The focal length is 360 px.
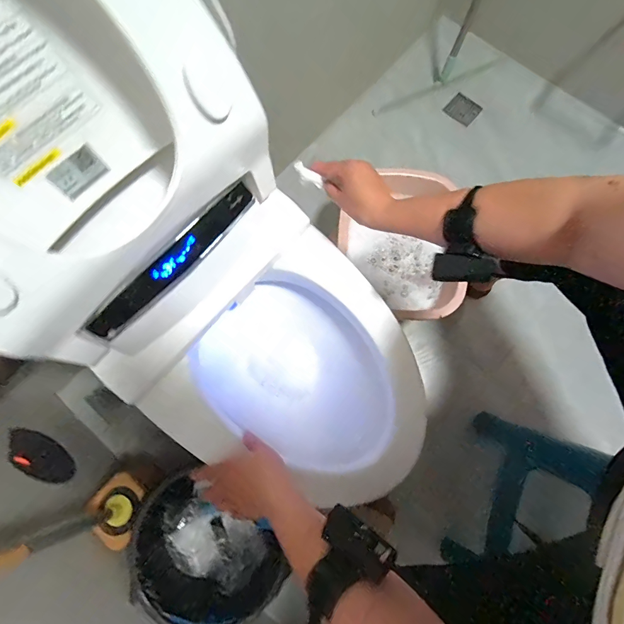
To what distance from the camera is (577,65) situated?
1.21 m

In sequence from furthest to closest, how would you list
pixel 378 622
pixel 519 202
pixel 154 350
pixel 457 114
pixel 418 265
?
pixel 457 114 > pixel 418 265 > pixel 154 350 > pixel 519 202 > pixel 378 622

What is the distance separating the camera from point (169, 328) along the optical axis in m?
0.60

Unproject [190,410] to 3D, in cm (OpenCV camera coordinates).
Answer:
(-18.9, 15.3, 55.7)

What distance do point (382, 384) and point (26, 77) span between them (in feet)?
1.99

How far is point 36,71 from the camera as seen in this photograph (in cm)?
35.1

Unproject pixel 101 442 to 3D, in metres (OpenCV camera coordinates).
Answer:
(-0.536, 0.331, 0.915)

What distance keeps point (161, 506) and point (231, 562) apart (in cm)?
16.8

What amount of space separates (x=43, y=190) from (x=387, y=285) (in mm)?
650

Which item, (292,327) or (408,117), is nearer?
(292,327)

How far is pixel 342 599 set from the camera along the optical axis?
0.33 m

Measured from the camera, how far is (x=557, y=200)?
0.34 meters

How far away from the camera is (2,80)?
0.34 metres

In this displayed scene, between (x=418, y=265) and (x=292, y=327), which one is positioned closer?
(x=292, y=327)

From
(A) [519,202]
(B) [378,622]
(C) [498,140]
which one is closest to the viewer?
(B) [378,622]

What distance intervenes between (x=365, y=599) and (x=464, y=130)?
1207 mm

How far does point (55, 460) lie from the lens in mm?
713

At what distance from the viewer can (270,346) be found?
66.5cm

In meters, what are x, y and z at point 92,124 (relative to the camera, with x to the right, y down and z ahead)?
(-0.247, -0.211, 0.405)

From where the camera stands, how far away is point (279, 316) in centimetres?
67.9

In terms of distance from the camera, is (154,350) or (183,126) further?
(154,350)

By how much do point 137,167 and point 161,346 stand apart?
0.887 feet

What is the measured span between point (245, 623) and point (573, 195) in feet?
2.57
